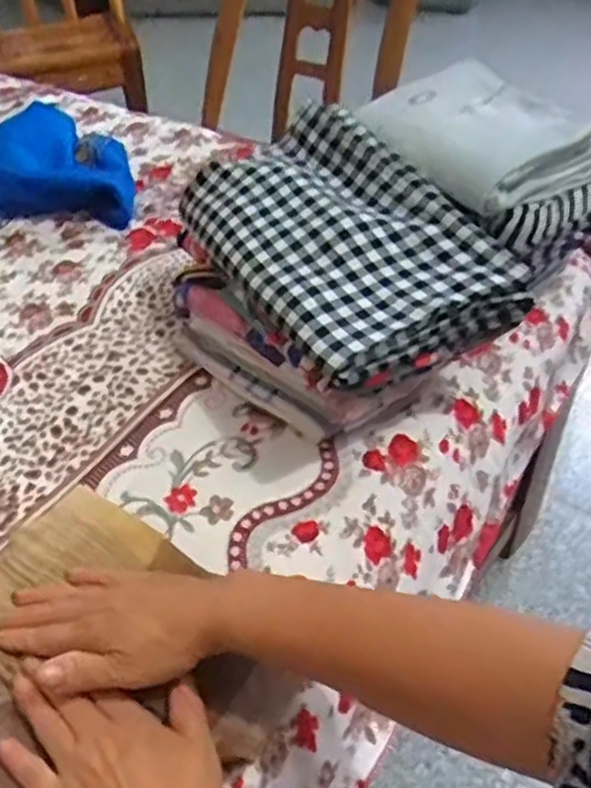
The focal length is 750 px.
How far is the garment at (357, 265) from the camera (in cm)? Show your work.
Endpoints: (262, 148), (461, 354)
Physical size ≈ 22.7 cm
Apparent size = √((461 - 262)² + (354 - 148)²) = 286 px
Distance = focal length · physical size / apparent size = 750 · 22.7 / 286 = 59.5 cm
